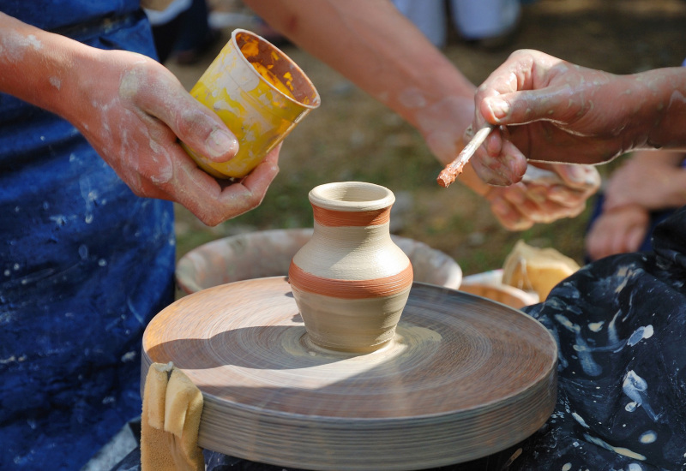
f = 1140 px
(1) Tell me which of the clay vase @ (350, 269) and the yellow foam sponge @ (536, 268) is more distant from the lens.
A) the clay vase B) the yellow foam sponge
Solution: B)
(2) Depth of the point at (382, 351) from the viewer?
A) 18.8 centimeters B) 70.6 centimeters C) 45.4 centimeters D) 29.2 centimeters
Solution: B)
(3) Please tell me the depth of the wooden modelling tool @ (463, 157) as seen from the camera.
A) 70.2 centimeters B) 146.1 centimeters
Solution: A)
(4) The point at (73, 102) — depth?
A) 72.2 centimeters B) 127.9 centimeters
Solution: A)
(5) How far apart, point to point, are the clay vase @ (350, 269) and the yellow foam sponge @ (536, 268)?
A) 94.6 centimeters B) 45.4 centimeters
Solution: B)
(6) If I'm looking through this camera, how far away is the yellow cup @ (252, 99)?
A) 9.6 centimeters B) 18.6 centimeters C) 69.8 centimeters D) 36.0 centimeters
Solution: C)
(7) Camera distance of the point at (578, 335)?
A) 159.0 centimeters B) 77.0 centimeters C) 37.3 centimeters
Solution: B)
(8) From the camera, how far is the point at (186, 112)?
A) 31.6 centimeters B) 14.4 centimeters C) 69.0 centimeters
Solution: C)
